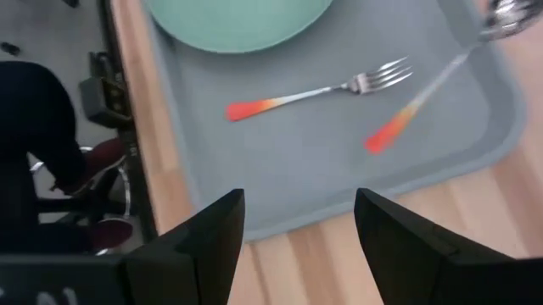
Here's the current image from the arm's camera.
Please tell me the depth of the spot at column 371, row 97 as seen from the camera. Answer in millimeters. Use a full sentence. In this image, the depth of the spot at column 371, row 97 is roughly 306mm.
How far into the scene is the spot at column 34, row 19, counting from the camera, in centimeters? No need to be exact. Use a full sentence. The spot at column 34, row 19 lies at roughly 143cm from the camera.
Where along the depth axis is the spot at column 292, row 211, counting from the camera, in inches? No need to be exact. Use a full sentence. Looking through the camera, the spot at column 292, row 211 is about 12in away.
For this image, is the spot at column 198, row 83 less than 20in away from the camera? yes
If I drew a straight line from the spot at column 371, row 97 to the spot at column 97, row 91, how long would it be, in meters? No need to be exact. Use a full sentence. The distance from the spot at column 371, row 97 to the spot at column 97, row 91 is 0.30m.
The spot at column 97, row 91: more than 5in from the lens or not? yes
